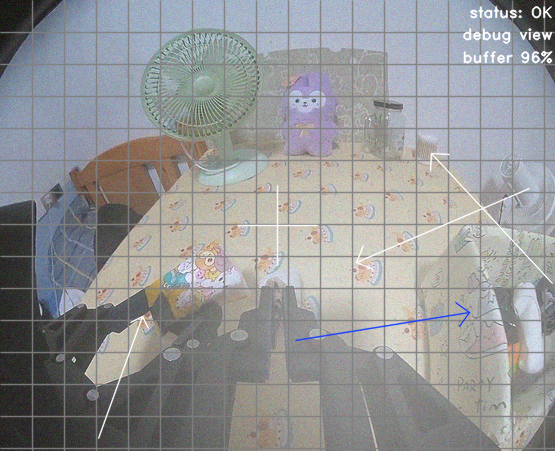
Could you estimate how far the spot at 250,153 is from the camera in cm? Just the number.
49.8
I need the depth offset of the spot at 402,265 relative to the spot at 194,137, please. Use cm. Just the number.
-12.1
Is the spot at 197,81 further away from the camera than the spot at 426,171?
nope
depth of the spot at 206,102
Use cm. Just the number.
28.7
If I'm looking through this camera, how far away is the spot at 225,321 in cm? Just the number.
20.6
